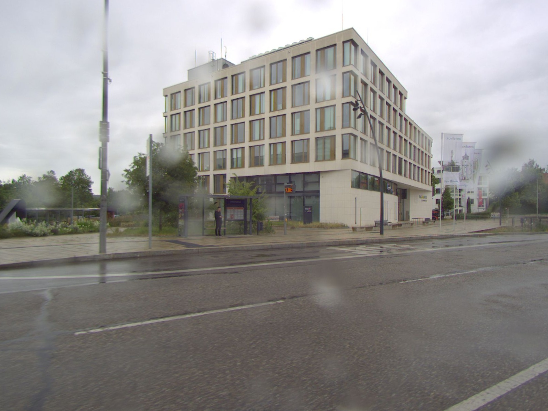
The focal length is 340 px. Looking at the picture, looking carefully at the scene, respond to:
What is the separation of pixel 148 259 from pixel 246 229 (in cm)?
1332

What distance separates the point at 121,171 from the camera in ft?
71.0

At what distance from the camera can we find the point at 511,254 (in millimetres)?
11229

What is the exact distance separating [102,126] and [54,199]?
40.1m

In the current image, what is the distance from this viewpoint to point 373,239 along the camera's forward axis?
52.5 ft

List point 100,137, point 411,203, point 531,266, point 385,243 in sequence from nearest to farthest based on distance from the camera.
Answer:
point 531,266 → point 100,137 → point 385,243 → point 411,203

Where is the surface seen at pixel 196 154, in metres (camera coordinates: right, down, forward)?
(-11.64, -7.36, 50.05)

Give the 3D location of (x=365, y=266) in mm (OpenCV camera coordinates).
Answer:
(2338, 1489, 8679)

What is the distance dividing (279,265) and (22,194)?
50.6 metres

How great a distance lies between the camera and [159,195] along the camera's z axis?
71.7 feet

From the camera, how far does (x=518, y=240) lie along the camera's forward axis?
15422 millimetres

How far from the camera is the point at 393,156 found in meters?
51.8

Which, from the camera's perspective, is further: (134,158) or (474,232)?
(134,158)

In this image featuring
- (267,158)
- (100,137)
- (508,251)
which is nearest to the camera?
(100,137)

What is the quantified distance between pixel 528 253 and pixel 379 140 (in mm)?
35543

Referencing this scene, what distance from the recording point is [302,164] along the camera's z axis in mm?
39764

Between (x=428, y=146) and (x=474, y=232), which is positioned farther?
(x=428, y=146)

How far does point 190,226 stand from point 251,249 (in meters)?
12.9

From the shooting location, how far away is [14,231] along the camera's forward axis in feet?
68.1

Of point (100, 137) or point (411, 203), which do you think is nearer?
point (100, 137)

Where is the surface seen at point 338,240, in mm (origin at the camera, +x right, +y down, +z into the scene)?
(2818, 1482, 14820)

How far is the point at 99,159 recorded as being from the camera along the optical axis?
10315mm

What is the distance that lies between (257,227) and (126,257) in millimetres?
14243
